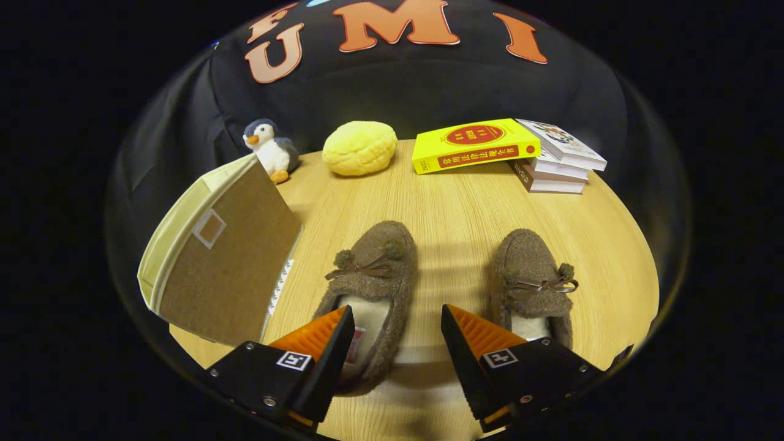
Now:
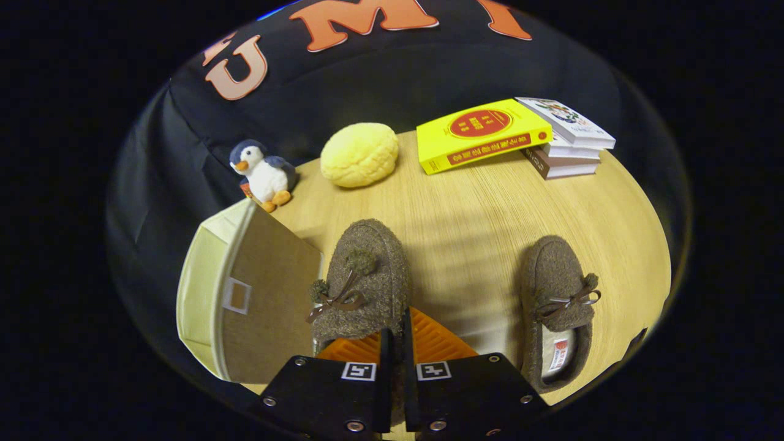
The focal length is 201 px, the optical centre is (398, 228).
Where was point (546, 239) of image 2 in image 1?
[518, 231]
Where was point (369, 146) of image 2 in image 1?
[370, 138]
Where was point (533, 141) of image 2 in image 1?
[520, 153]
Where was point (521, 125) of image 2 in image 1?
[511, 138]
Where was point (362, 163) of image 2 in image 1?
[360, 152]
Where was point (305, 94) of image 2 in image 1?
[327, 90]
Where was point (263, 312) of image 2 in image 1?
[228, 254]
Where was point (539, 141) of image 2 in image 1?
[526, 154]
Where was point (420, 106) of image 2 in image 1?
[426, 118]
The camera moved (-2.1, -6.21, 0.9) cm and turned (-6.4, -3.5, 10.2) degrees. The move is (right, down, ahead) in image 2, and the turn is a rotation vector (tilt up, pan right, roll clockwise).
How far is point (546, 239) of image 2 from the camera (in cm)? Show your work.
In image 1: (518, 231)
Lens distortion: too large to triangulate
Estimated depth ≈ 19.4 cm
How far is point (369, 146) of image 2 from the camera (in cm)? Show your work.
In image 1: (370, 138)
Lens distortion: too large to triangulate
Estimated depth ≈ 33.5 cm
